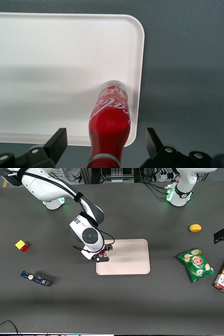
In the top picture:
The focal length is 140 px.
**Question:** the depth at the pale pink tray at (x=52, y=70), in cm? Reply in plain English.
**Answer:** From the lens, the pale pink tray at (x=52, y=70) is about 26.0 centimetres away.

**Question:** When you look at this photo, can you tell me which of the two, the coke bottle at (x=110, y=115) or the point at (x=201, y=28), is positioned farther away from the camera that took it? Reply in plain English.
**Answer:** Between the coke bottle at (x=110, y=115) and the point at (x=201, y=28), the greater distance from the camera belongs to the point at (x=201, y=28).

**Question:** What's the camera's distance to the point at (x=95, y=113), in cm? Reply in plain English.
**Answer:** The distance from the camera to the point at (x=95, y=113) is 15.7 centimetres.

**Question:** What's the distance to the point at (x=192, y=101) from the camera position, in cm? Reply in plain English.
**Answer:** The z-distance from the camera to the point at (x=192, y=101) is 27.7 centimetres.

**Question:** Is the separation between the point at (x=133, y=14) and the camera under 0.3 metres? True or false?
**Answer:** True.

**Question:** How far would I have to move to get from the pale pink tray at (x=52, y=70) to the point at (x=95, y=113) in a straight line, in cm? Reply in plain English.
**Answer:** The vector from the pale pink tray at (x=52, y=70) to the point at (x=95, y=113) has a length of 15.4 centimetres.

